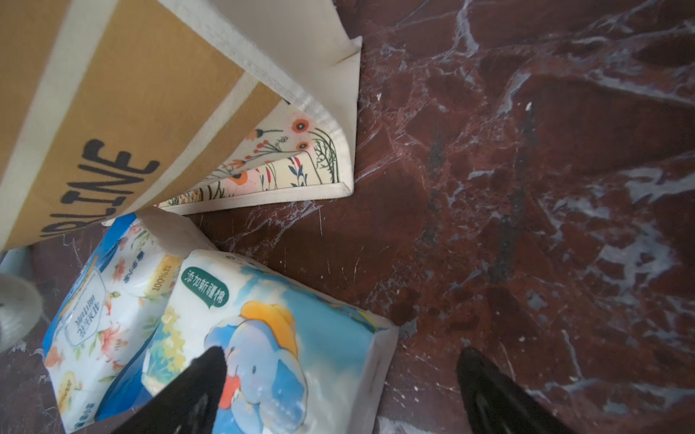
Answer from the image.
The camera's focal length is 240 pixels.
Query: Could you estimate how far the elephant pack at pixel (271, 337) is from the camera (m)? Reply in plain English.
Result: The elephant pack at pixel (271, 337) sits 0.122m from the camera.
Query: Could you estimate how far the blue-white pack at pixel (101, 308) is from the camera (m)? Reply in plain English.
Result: The blue-white pack at pixel (101, 308) sits 0.169m from the camera.
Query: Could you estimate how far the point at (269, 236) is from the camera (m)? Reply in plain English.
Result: The point at (269, 236) sits 0.215m from the camera.
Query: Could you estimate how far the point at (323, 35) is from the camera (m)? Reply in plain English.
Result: The point at (323, 35) sits 0.188m from the camera.
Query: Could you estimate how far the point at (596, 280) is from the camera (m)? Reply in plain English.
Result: The point at (596, 280) sits 0.122m from the camera.
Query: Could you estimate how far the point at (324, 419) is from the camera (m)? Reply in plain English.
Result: The point at (324, 419) sits 0.104m from the camera.
